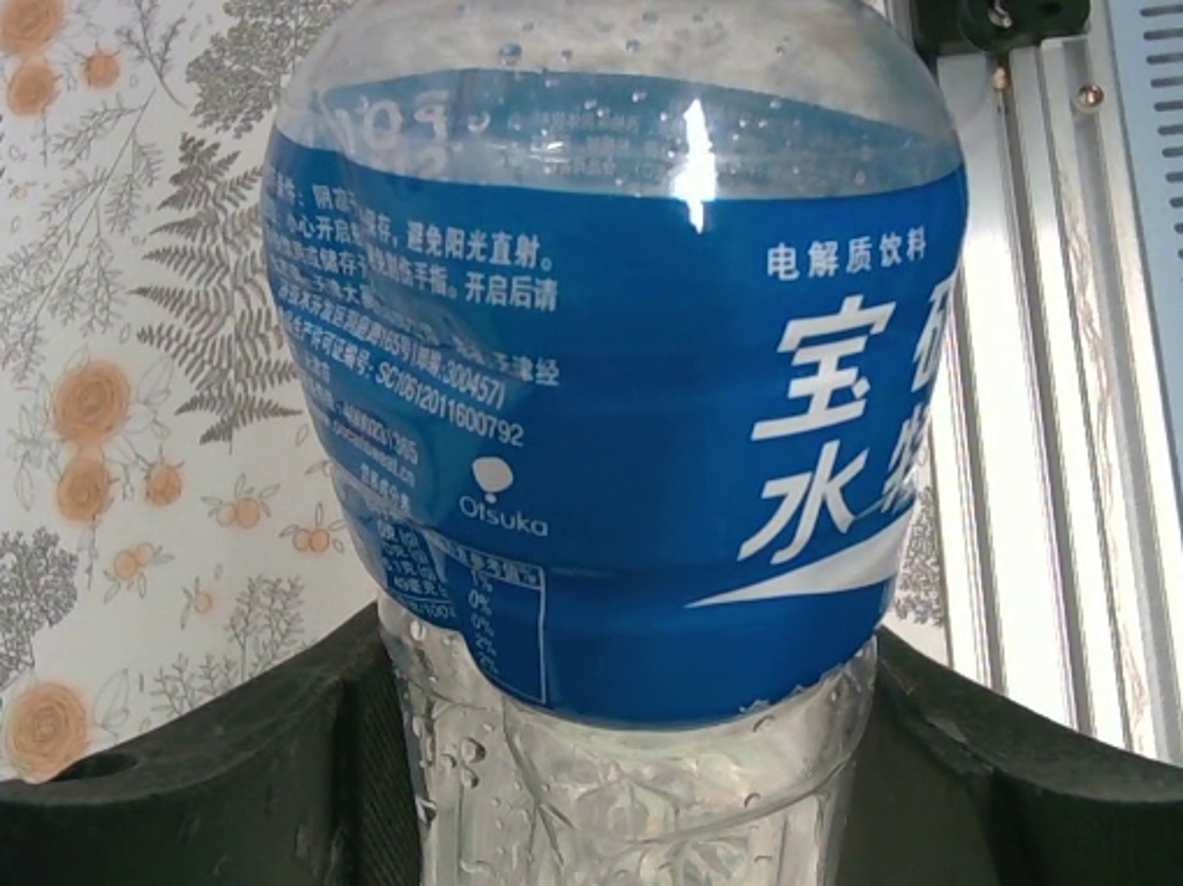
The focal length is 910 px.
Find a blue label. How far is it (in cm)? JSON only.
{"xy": [620, 423], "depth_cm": 6.4}
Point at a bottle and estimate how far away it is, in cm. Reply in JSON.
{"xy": [615, 186], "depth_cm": 5.8}
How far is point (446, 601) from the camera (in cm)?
8.1
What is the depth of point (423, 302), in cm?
6.5
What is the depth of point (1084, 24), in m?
0.378
